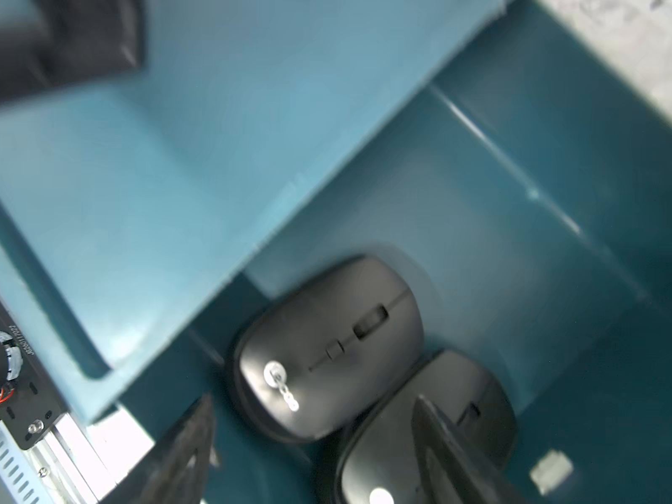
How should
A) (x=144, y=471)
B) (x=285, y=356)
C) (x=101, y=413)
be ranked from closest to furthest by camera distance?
(x=144, y=471) → (x=101, y=413) → (x=285, y=356)

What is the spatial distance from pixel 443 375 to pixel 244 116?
0.146 m

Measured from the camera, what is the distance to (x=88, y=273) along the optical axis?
0.290 feet

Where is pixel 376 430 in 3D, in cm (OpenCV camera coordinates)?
(1.9, 8.2, 14.0)

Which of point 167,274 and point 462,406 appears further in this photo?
point 462,406

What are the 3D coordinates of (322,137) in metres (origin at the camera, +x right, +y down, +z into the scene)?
(-0.005, -0.033, 0.088)

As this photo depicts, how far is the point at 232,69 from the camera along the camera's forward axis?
90 millimetres

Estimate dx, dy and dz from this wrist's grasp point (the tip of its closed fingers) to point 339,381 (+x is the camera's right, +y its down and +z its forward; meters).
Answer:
(0.006, 0.009, 0.045)

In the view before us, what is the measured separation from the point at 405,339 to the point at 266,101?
123mm

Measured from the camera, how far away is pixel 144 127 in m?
0.090

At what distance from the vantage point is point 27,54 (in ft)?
0.152

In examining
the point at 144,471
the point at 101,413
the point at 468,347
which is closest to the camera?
the point at 144,471

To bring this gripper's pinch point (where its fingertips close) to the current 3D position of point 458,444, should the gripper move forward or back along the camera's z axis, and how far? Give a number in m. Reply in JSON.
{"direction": "back", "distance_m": 0.024}

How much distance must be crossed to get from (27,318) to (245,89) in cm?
9.7

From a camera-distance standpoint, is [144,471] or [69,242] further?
[69,242]

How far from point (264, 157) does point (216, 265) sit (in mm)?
35

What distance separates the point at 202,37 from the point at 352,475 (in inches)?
7.03

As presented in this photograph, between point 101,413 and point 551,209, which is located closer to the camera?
point 101,413

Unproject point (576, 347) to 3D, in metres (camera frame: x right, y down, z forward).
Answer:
(0.145, 0.054, 0.180)

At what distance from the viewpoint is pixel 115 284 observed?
8.8 centimetres

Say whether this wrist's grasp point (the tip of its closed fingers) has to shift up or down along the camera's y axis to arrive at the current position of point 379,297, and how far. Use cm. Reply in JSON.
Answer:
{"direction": "up", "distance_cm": 2.8}

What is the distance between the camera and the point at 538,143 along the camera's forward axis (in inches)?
6.60

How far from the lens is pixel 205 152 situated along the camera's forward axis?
0.089 meters

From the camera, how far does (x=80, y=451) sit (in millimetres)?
303

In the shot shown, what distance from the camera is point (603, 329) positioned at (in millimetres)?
181

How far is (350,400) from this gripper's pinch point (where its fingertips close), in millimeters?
50

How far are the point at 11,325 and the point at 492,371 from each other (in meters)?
0.507
